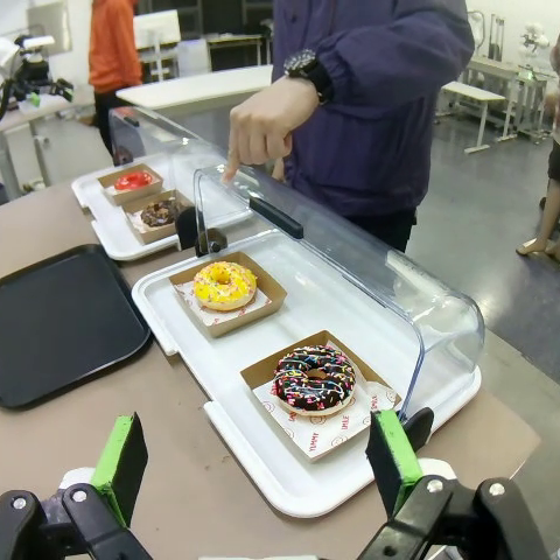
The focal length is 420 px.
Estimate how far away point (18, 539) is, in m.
0.066
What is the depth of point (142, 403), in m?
0.486
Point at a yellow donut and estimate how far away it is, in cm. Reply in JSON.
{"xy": [224, 285], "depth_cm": 60.9}
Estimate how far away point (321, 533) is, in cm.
35.7
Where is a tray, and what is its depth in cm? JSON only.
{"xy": [63, 321], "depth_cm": 59.9}
